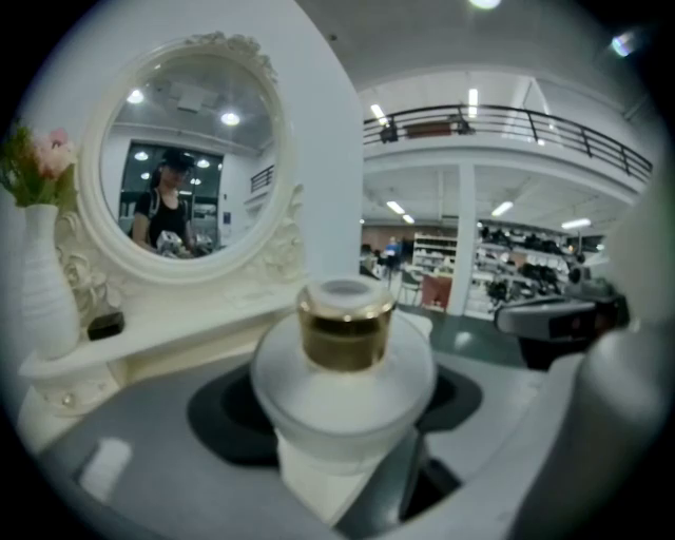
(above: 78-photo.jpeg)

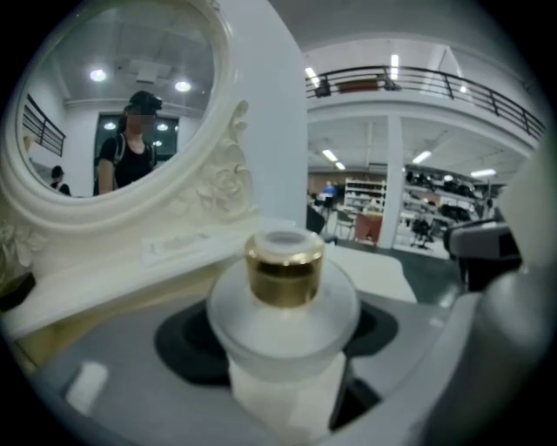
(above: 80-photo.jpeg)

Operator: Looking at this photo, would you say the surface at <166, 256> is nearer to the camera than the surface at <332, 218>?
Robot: Yep.
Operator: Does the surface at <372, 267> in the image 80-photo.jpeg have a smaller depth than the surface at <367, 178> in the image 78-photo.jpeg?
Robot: Yep.
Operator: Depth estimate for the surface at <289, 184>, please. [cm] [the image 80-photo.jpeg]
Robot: 62.4
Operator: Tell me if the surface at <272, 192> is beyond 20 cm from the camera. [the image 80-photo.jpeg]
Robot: Yep.
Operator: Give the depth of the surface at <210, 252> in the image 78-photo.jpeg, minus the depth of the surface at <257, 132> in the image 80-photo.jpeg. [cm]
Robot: -7.9
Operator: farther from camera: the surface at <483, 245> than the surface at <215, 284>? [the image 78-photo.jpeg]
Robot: Yep.
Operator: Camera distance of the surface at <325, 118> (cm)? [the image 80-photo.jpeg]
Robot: 213.2
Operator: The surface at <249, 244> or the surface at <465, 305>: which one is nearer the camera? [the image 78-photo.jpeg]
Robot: surface at <249, 244>
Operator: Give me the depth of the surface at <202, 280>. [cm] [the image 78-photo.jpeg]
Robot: 28.0
